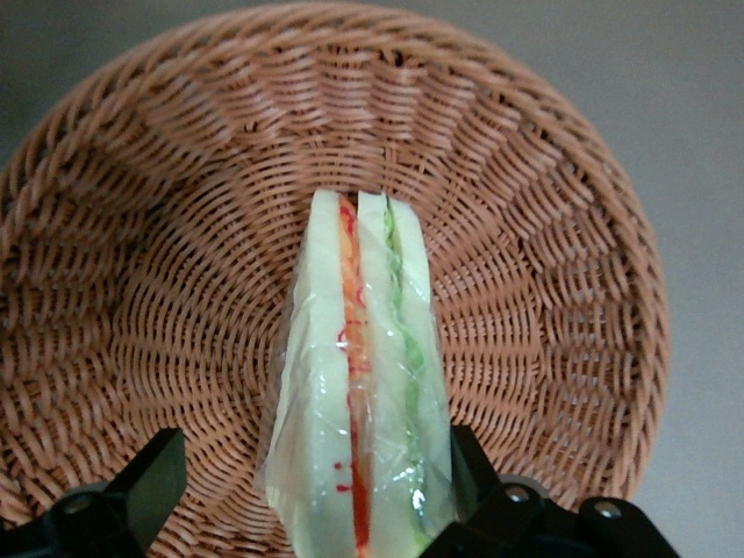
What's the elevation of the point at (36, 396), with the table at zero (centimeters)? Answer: Its height is 4.0 cm.
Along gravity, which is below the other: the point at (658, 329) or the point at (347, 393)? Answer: It's the point at (658, 329).
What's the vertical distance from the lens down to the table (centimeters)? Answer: It's 23.6 cm up.
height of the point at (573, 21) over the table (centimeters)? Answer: It's 0.0 cm up.
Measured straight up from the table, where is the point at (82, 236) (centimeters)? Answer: Its height is 3.3 cm.
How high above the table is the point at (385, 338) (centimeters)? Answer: Its height is 7.3 cm.
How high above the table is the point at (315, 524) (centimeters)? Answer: Its height is 9.5 cm.
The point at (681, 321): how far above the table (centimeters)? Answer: Its height is 0.0 cm.
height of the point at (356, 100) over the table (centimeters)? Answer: Its height is 2.9 cm.
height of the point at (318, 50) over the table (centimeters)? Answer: Its height is 4.7 cm.
